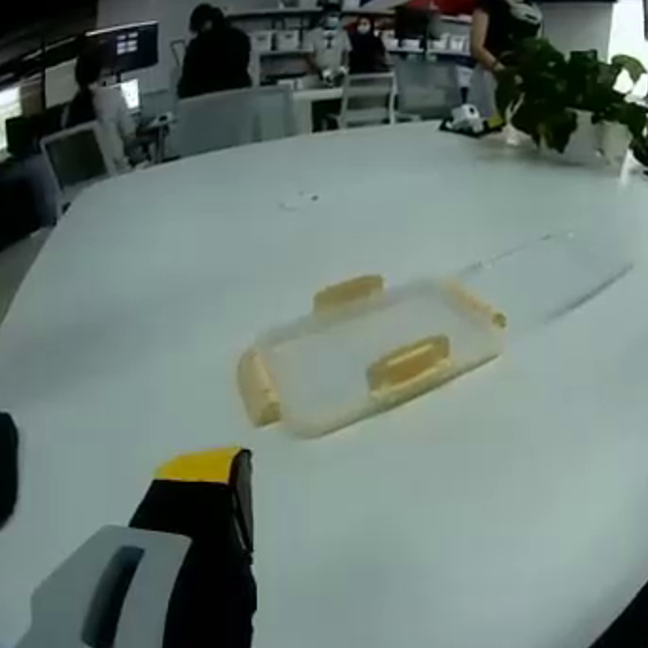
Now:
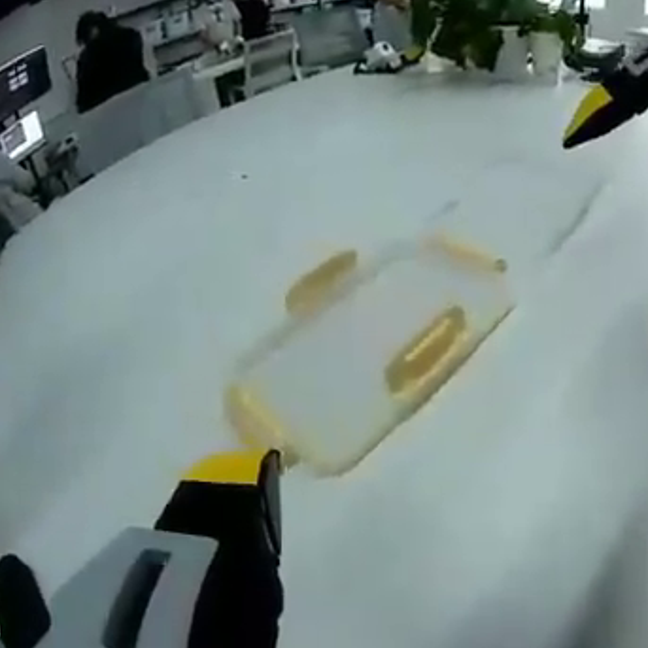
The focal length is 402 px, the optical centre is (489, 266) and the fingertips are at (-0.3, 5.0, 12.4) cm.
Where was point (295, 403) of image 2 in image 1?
[291, 380]
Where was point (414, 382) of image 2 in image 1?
[393, 386]
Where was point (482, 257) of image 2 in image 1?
[486, 310]
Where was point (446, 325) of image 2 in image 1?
[429, 348]
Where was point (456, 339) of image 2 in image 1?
[438, 362]
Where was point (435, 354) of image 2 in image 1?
[416, 368]
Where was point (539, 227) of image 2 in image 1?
[551, 296]
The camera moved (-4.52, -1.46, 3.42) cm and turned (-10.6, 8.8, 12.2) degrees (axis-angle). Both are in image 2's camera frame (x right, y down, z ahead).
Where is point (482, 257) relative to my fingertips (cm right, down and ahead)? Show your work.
Match in image 1: (486, 310)
Lens distortion: small
Corrected for the turn = (486, 310) rotated by (10.6, -8.8, -12.2) degrees = (426, 242)
Shift in x = 426 - 482 = -56 px
Pixels from centre = 426 - 489 = -63 px
Depth = (focal length * move right - pixels from centre * move ahead) / shift = (402 * (-4.52) - (-63) * 3.42) / (-56) = (-1817.04 - (-215.46)) / (-56) = -1601.58 / (-56) = 28.6 cm
Right of the camera = (x - centre x) * depth / focal length = (482 - 489) * 28.6 / 402 = -0.5 cm
Down from the camera = (y - centre y) * depth / focal length = (257 - 266) * 28.6 / 402 = -0.6 cm
From the fingertips = (right, down, depth) - fingertips = (-0.5, -0.6, 28.6) - (-0.3, 5.0, 12.4) = (-0.2, -5.6, 16.2) cm
Would closing now pinch that exact spot? no
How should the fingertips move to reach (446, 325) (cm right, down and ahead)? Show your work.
Match in image 1: (429, 348)
Lens distortion: small
Corrected for the turn = (429, 348) rotated by (10.6, -8.8, -12.2) degrees = (378, 292)
Shift in x = 378 - 446 = -68 px
Pixels from centre = 378 - 489 = -111 px
Depth = (focal length * move right - pixels from centre * move ahead) / shift = (402 * (-4.52) - (-111) * 3.42) / (-68) = (-1817.04 - (-379.62)) / (-68) = -1437.42 / (-68) = 21.1 cm
Right of the camera = (x - centre x) * depth / focal length = (446 - 489) * 21.1 / 402 = -2.3 cm
Down from the camera = (y - centre y) * depth / focal length = (325 - 266) * 21.1 / 402 = 3.1 cm
From the fingertips = (right, down, depth) - fingertips = (-2.3, 3.1, 21.1) - (-0.3, 5.0, 12.4) = (-2.0, -1.9, 8.7) cm
Would closing now pinch that exact spot? no
